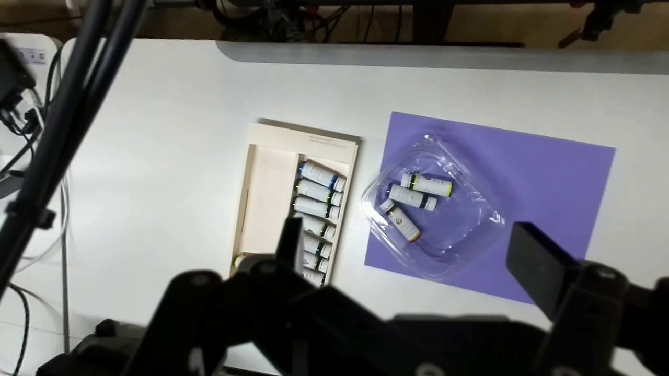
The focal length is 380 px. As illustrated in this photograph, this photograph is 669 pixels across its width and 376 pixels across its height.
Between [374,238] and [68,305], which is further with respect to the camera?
[68,305]

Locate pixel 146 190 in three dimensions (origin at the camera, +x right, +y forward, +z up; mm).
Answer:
(-354, 716, -2)

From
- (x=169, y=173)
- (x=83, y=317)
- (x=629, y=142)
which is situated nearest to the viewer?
(x=629, y=142)

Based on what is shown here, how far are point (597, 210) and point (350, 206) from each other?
373 mm

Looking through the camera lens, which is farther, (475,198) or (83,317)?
(83,317)

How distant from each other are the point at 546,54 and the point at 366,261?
42.0 centimetres

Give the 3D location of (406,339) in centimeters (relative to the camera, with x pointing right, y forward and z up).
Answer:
(1.4, 7.8, -3.0)

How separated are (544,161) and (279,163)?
0.417 meters

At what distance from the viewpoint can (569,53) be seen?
21.89 inches

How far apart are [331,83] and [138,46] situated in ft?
1.165

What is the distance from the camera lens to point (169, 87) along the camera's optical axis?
0.680 metres

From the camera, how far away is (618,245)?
1.872 feet

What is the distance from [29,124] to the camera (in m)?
0.737

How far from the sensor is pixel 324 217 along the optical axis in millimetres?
639

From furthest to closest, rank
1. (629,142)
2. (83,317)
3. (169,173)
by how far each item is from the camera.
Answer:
(83,317)
(169,173)
(629,142)

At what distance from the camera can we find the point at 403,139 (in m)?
0.613

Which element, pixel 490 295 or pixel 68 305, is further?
pixel 68 305

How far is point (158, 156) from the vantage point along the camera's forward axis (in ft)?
2.301

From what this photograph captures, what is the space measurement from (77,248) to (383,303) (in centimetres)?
60.9

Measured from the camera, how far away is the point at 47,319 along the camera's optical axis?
2.625 feet

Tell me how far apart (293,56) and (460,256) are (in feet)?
1.397

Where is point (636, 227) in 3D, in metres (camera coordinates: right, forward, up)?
(0.441, 0.563, -0.055)

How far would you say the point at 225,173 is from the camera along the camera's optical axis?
26.79 inches
